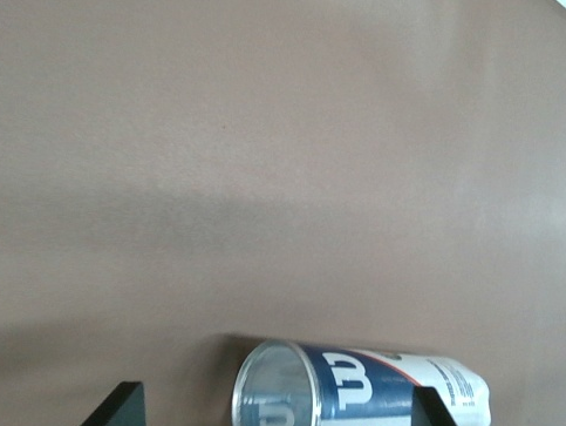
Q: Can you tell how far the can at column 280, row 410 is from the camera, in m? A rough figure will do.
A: 0.25 m
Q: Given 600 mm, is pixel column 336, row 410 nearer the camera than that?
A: yep
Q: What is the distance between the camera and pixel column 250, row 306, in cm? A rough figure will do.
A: 29 cm
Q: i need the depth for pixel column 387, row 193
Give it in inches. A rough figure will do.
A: 14 in
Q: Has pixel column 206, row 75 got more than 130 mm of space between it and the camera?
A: yep
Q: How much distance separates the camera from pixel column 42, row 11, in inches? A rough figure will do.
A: 8 in
